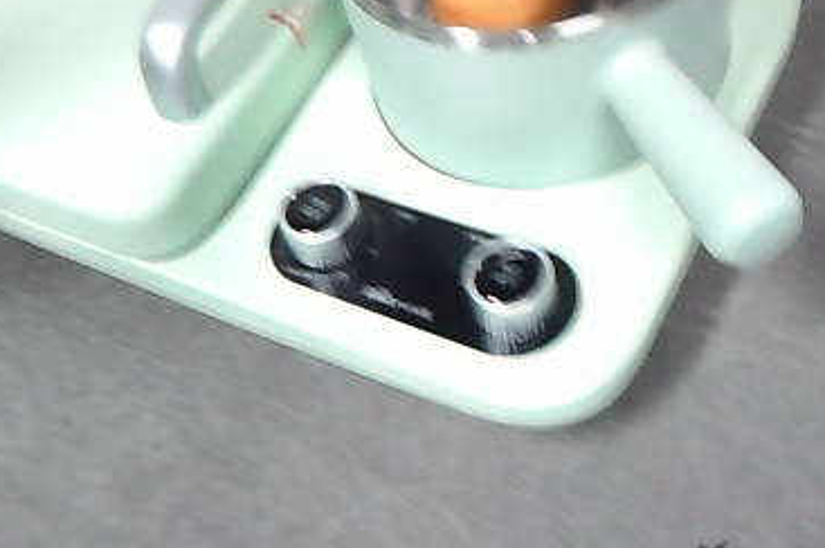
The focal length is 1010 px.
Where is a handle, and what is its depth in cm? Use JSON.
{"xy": [738, 203], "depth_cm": 31.3}
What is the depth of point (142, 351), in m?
0.475
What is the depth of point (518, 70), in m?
0.349
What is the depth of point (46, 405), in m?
0.470
